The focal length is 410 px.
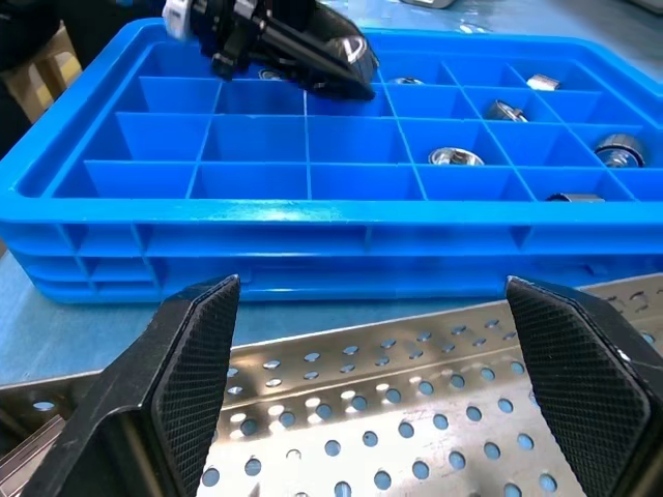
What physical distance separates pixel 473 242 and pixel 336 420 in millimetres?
89

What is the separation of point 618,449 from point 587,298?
28 mm

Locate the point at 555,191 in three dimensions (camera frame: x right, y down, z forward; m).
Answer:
(0.123, -0.030, 0.215)

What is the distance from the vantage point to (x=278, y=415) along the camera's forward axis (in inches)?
6.09

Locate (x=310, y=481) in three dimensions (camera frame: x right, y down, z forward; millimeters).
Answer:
(-5, 81, 139)

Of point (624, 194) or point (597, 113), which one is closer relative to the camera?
point (624, 194)

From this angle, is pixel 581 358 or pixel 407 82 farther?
pixel 407 82

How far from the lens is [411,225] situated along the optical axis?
0.487ft

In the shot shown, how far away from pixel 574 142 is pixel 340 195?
5.86 inches

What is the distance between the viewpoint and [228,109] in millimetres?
263

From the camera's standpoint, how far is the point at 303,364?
0.148 meters

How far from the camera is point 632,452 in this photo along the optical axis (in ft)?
0.199

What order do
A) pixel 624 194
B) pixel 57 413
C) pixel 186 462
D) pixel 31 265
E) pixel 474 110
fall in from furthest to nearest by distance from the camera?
pixel 474 110 → pixel 624 194 → pixel 31 265 → pixel 57 413 → pixel 186 462

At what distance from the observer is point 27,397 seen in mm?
124

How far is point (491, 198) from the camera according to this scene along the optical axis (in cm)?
21.0

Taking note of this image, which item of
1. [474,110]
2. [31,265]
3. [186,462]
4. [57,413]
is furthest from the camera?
[474,110]

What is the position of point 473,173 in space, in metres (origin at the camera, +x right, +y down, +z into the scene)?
(0.074, -0.036, 0.201)

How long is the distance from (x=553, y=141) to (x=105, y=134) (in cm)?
25.8

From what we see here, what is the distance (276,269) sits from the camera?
17.5 centimetres

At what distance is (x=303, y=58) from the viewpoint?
208mm

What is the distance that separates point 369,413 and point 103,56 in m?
0.249

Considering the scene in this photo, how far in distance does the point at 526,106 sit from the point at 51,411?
0.316 metres

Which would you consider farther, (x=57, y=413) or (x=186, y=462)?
(x=57, y=413)
